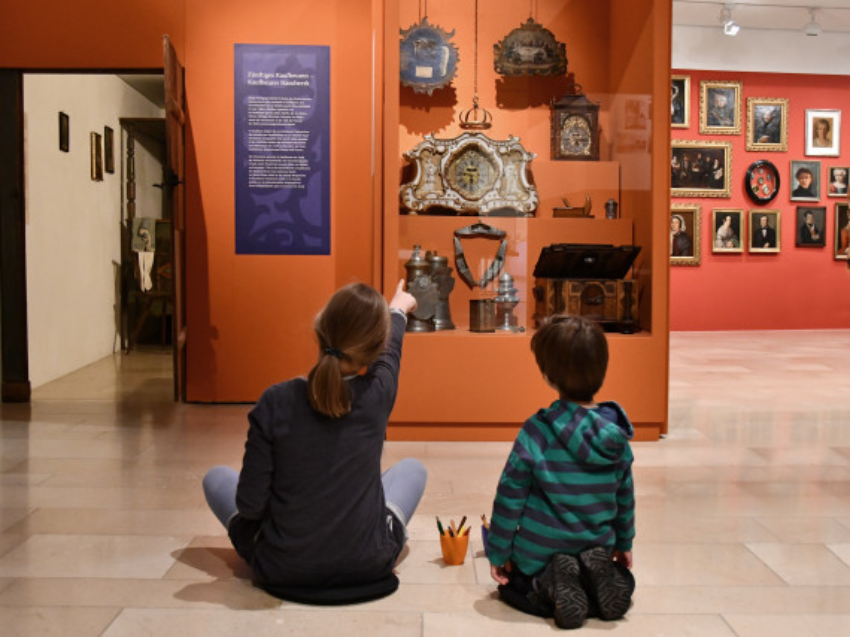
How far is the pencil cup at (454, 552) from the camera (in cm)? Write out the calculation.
Edges: (454, 536), (454, 566)
Real size ≈ 10.7 cm
Apparent size = 566 - 536 = 30 px
Focal length ≈ 930 px
Depth = focal length × real size / apparent size = 930 × 10.7 / 30 = 331.7 cm
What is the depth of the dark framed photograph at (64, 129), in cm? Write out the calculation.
Edges: (63, 112), (64, 152)
Real size ≈ 37.6 cm
Apparent size = √((64 - 63)² + (152 - 112)²) = 40 px
Depth = focal length × real size / apparent size = 930 × 37.6 / 40 = 874.2 cm
